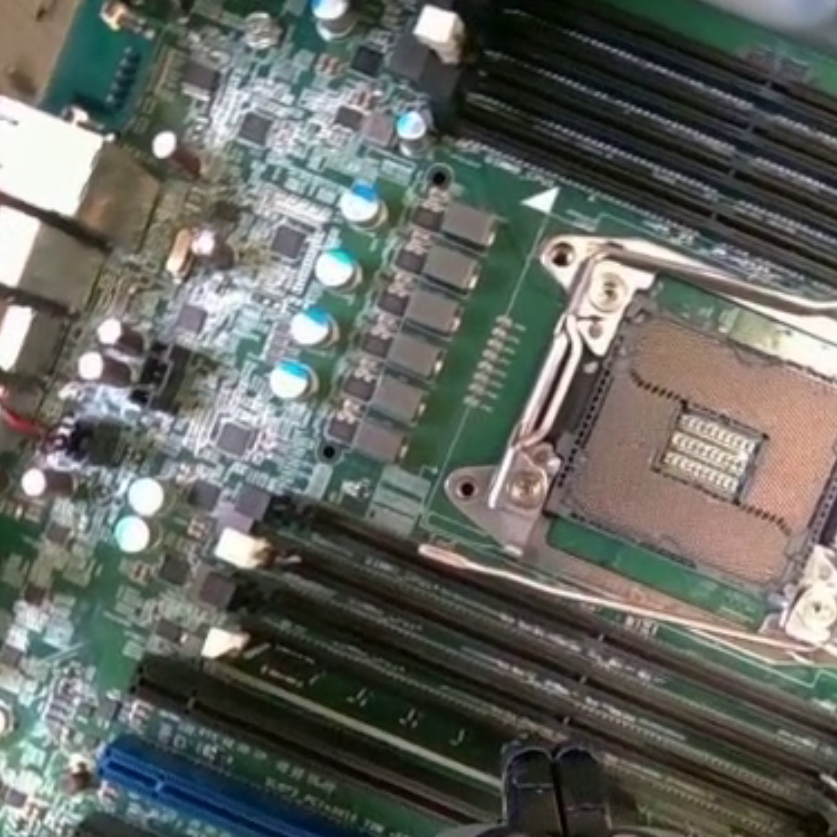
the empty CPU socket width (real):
5.7 cm
